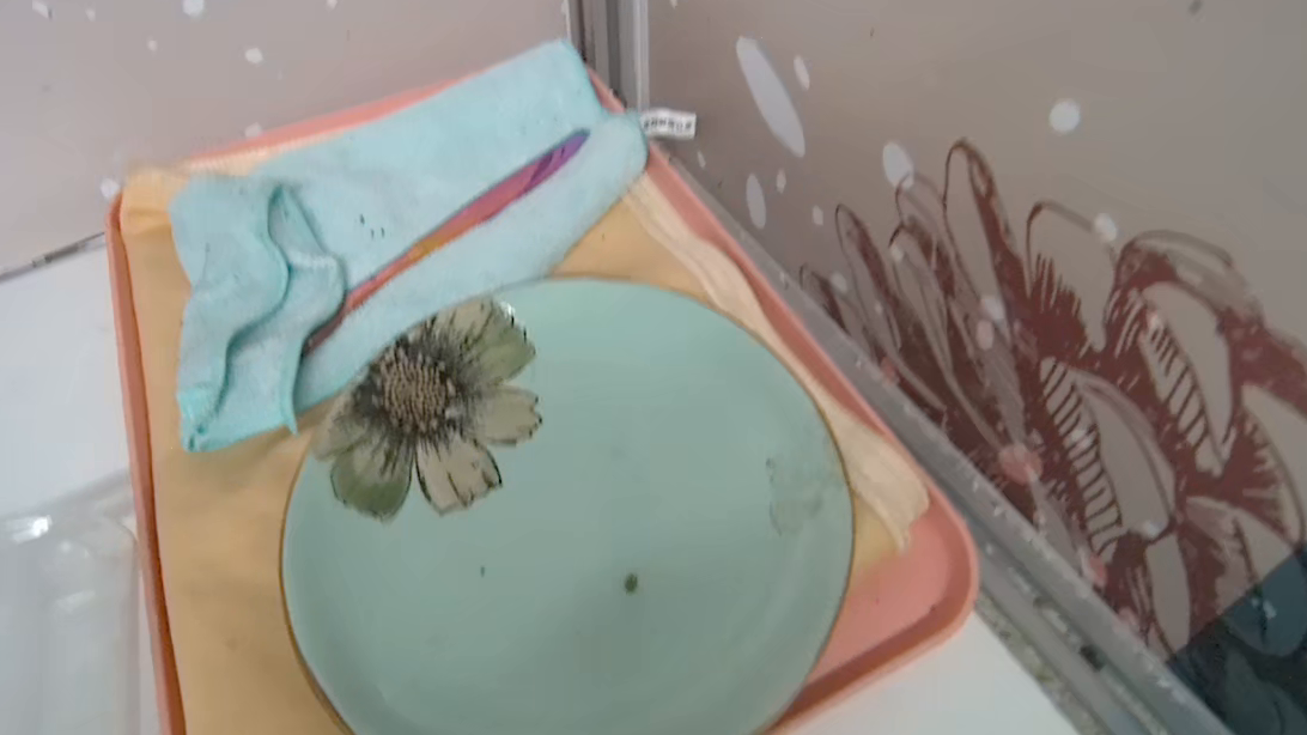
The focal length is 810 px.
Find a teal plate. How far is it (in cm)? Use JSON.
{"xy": [567, 522], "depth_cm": 29.5}
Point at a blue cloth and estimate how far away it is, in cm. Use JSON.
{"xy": [289, 232], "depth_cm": 37.7}
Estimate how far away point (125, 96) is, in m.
0.42
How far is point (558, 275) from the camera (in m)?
0.38
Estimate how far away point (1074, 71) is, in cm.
26.0
